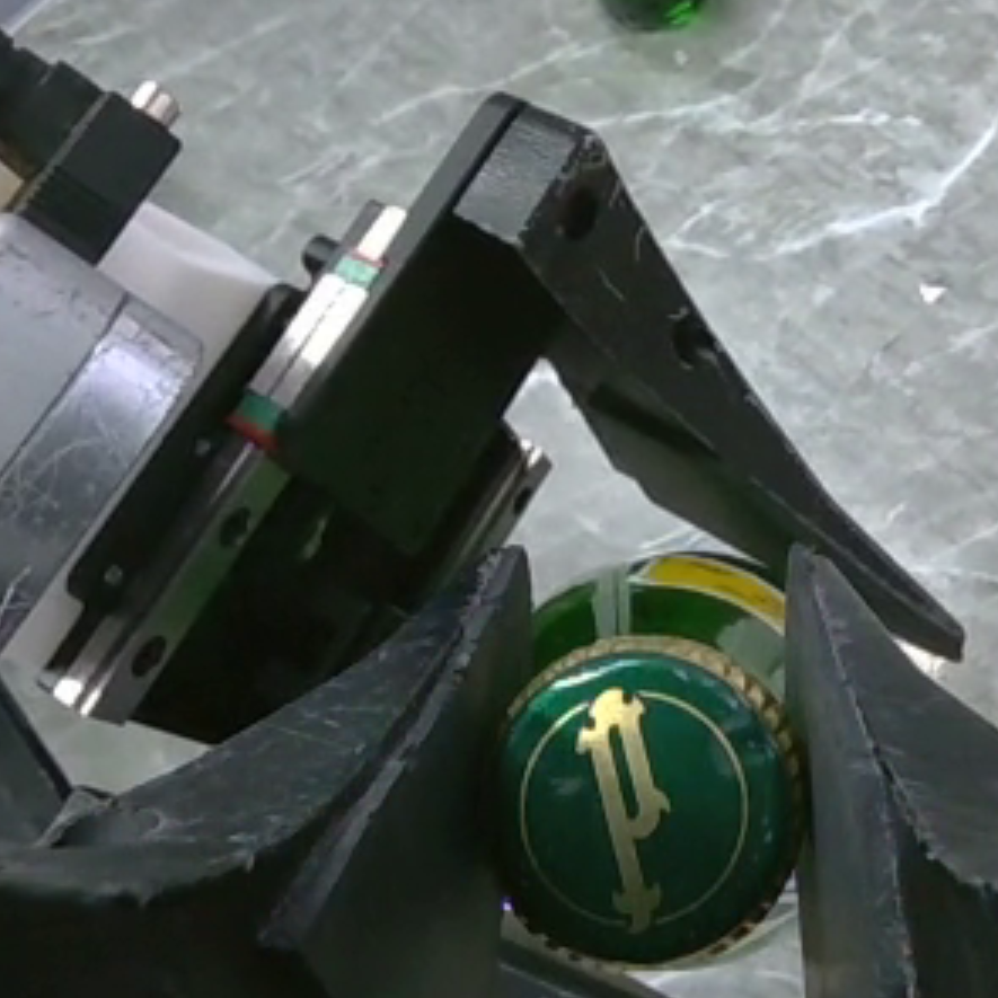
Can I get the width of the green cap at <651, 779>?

2.5 centimeters

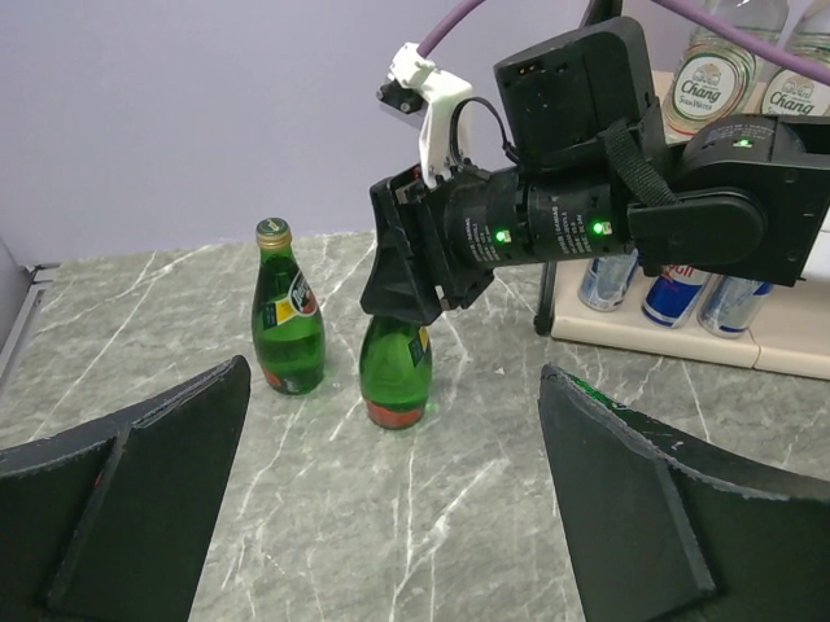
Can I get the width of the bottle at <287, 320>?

5.6 centimeters

